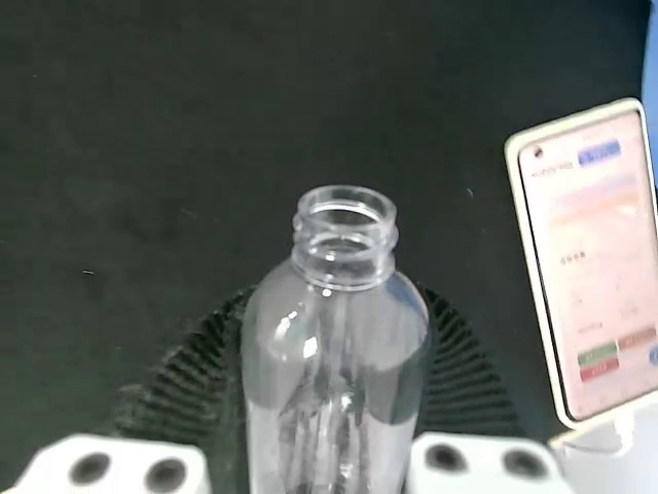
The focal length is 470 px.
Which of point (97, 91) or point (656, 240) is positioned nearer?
point (97, 91)

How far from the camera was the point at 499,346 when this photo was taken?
0.796ft

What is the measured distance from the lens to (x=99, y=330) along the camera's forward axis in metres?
0.212

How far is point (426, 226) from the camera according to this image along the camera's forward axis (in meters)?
0.226

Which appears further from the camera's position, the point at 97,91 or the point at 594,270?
the point at 594,270

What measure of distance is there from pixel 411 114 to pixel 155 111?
11.3 cm

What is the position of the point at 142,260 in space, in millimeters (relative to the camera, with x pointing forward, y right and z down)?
(210, -81, 9)

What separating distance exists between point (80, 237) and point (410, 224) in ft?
0.489

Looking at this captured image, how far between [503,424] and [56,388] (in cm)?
20.3

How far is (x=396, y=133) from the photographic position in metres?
0.216

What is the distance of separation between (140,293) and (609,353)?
0.239m

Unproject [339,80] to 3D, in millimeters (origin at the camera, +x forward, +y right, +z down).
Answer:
(209, 7, -71)

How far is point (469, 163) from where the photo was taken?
223 mm

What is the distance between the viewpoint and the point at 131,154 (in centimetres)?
20.1

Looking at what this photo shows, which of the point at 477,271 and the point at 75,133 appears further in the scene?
the point at 477,271

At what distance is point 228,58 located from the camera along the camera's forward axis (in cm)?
20.0

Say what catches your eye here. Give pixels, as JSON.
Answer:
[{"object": "open-necked bottle", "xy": [345, 241]}]

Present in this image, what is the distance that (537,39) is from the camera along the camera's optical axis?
0.217 metres
